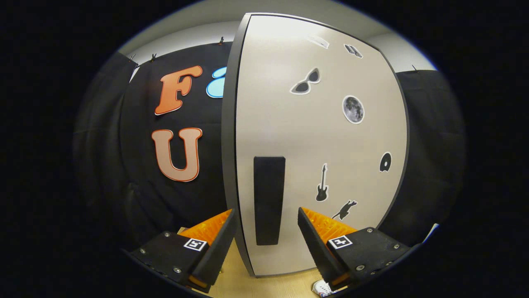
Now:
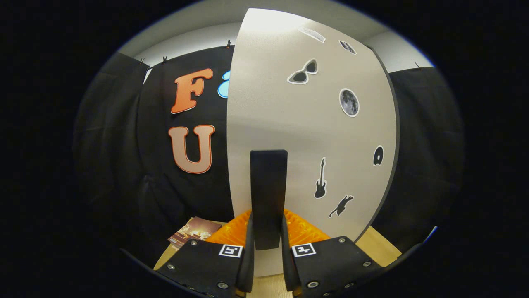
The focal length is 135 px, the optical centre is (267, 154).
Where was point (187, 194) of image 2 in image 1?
[174, 202]
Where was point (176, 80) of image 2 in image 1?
[162, 78]
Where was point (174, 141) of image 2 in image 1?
[158, 146]
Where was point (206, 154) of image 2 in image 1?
[192, 160]
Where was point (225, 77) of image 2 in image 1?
[215, 75]
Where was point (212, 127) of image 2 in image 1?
[199, 131]
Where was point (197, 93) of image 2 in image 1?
[184, 92]
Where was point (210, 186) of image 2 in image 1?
[197, 194]
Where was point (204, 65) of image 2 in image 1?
[193, 62]
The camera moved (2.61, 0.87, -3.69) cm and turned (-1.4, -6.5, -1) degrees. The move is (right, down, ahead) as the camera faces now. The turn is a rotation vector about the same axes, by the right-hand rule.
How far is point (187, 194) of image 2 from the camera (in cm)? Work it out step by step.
Match in image 1: (174, 202)
Lens distortion: too large to triangulate
Estimated depth ≈ 63.6 cm
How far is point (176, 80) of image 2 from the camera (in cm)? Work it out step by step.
Match in image 1: (162, 78)
Lens distortion: too large to triangulate
Estimated depth ≈ 54.9 cm
